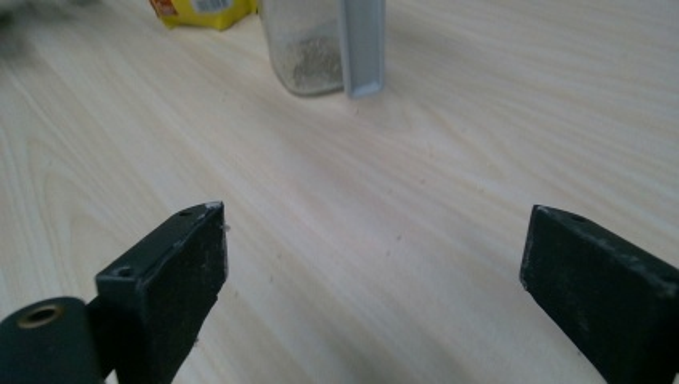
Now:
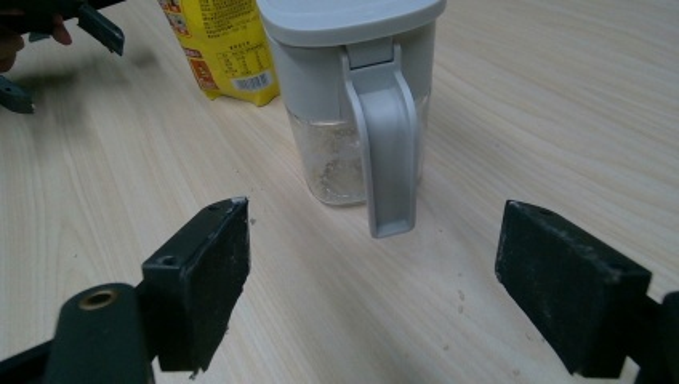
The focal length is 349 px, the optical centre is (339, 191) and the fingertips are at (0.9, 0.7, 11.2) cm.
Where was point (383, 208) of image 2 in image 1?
[357, 69]
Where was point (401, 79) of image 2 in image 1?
out of view
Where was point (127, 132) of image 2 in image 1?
[82, 59]
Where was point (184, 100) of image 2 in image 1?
[141, 31]
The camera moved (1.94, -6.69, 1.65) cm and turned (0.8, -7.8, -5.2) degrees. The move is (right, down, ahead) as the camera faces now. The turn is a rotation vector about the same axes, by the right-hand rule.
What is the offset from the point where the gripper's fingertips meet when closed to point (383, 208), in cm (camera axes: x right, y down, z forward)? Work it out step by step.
In image 1: (357, 69)
Lens distortion: small
With the camera's turn undone = (357, 69) rotated by (-0.8, 7.8, 5.2) degrees = (416, 77)
Disparity in y = 77 - 208 = -131 px
Pixels from centre = 77 - 191 = -114 px
Depth = (focal length * move down - pixels from centre * move ahead) / disparity = (349 * (-6.69) - (-114) * 1.65) / (-131) = (-2334.81 - (-188.1)) / (-131) = -2146.71 / (-131) = 16.4 cm
Right of the camera = (x - centre x) * depth / focal length = (383 - 339) * 16.4 / 349 = 2.1 cm
Down from the camera = (y - centre y) * depth / focal length = (208 - 191) * 16.4 / 349 = 0.8 cm
Offset = (right, down, depth) - fingertips = (2.1, 0.8, 16.4) - (0.9, 0.7, 11.2) = (1.2, 0.1, 5.2) cm
If I closed now, would that point be between the fingertips? no
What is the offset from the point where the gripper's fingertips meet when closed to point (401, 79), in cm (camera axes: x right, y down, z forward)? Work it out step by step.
In image 1: out of view, so can't triangulate
Estimated depth: about 13.3 cm
Right of the camera = (x - centre x) * depth / focal length = (401 - 339) * 13.3 / 349 = 2.4 cm
Down from the camera = (y - centre y) * depth / focal length = (79 - 191) * 13.3 / 349 = -4.3 cm
Offset = (right, down, depth) - fingertips = (2.4, -4.3, 13.3) - (0.9, 0.7, 11.2) = (1.5, -5.0, 2.1) cm
If I closed now, would that point be between the fingertips? no
